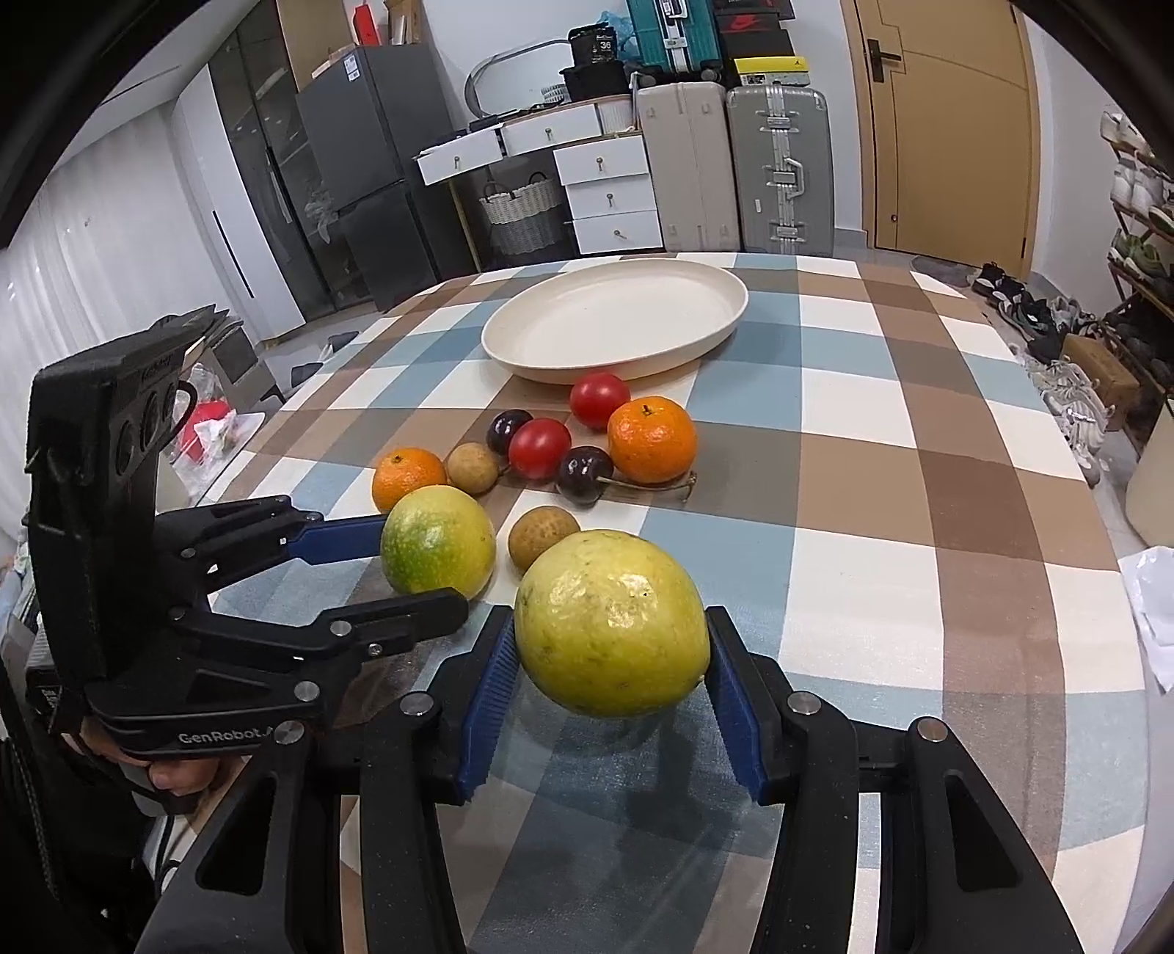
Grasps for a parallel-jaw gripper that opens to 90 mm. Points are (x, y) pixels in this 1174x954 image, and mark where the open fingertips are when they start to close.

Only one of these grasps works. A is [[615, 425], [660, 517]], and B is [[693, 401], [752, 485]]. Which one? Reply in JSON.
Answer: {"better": "A", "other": "misses"}

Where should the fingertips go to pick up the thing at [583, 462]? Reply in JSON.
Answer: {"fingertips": [[585, 435], [704, 515]]}

